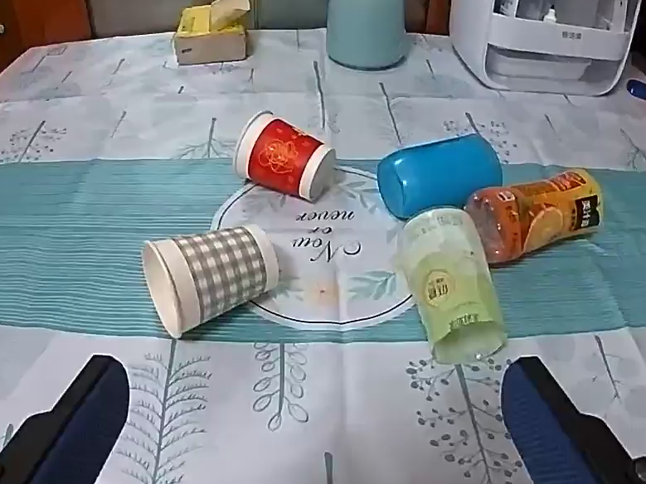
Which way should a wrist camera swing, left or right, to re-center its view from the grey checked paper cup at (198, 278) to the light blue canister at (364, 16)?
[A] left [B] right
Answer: B
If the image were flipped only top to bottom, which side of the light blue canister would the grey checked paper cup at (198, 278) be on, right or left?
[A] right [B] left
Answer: B
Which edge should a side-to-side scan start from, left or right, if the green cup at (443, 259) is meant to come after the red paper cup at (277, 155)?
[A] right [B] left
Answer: B
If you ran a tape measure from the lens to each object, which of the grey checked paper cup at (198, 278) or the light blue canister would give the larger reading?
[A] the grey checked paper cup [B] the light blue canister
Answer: B
